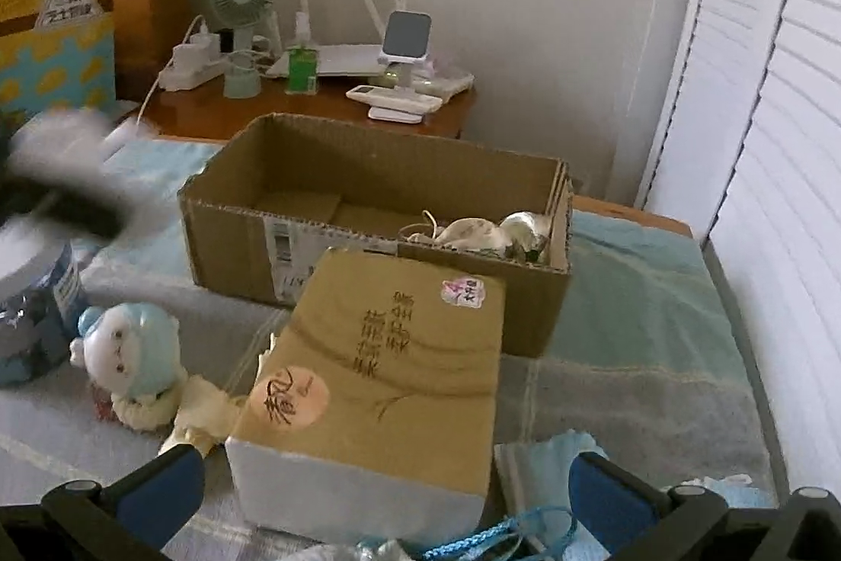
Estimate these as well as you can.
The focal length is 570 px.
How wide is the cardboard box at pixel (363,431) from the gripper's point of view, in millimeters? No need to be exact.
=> roughly 92 mm
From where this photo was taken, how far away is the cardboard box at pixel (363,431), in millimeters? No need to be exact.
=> roughly 200 mm
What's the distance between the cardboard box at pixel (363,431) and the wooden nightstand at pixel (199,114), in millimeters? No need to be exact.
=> roughly 693 mm
